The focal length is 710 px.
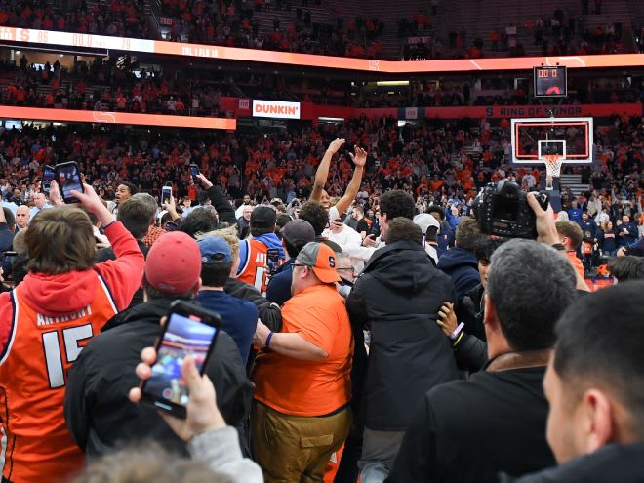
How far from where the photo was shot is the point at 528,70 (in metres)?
32.0

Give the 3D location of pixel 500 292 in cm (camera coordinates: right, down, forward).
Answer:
(55, 16, 221)

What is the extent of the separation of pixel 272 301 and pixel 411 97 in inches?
1212

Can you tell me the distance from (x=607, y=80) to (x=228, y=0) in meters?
18.5

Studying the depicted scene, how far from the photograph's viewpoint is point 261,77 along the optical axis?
34.1 meters

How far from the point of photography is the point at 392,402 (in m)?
3.73

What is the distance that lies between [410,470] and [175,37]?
99.0ft

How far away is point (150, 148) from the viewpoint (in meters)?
29.2

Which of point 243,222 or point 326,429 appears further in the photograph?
point 243,222

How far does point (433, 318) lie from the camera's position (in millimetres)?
3738

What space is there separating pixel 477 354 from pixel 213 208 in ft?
11.4

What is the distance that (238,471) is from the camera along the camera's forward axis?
160 cm

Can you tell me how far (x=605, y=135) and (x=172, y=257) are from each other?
1194 inches

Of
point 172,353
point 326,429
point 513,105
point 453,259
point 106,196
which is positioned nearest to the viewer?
point 172,353

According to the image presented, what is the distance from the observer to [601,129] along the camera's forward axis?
30.0 m

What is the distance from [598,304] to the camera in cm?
143

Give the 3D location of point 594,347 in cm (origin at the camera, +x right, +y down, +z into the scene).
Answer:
(52, 20, 137)

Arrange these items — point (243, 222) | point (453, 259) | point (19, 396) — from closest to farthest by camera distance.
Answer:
point (19, 396) → point (453, 259) → point (243, 222)

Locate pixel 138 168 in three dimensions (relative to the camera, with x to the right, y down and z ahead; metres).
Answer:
(-6.92, -2.75, 26.75)

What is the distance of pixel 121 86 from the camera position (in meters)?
30.0

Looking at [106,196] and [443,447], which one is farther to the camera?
[106,196]

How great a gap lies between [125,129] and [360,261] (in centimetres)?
2647

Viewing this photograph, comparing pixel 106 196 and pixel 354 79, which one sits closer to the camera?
pixel 106 196
